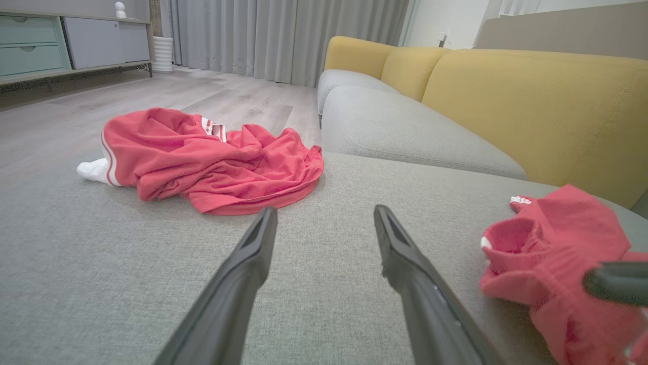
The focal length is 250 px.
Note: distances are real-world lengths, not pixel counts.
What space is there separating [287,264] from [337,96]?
1.19 meters

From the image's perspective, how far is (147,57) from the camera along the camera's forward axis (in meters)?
2.34

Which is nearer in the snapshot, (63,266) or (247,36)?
(63,266)

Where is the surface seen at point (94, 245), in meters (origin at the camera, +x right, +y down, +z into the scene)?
(-0.185, 0.042, 0.192)

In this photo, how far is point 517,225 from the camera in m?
0.22

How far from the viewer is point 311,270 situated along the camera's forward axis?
0.665 feet

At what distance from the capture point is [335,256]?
21.9cm

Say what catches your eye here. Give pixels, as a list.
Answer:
- garment (556,244)

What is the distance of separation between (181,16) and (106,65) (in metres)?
1.75

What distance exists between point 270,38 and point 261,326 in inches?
150.41

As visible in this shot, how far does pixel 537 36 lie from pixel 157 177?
65.93 inches

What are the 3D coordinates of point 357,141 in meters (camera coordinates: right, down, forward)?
(0.089, -0.141, 0.665)

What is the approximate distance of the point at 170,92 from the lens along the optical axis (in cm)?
208.4

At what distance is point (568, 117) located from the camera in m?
0.66

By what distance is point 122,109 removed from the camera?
1536 mm

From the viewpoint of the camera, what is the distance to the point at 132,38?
2099 mm

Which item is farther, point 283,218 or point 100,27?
point 100,27

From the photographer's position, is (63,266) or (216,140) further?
(216,140)
